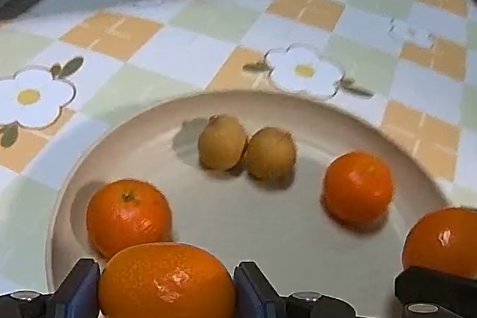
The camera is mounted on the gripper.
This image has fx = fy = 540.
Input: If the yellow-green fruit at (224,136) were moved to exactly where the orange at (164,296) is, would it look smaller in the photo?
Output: No
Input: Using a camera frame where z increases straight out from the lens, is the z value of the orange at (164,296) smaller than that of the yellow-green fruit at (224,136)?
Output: Yes
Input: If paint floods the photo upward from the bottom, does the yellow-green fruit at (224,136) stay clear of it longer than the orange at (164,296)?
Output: Yes
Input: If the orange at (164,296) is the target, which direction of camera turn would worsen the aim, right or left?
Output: Right
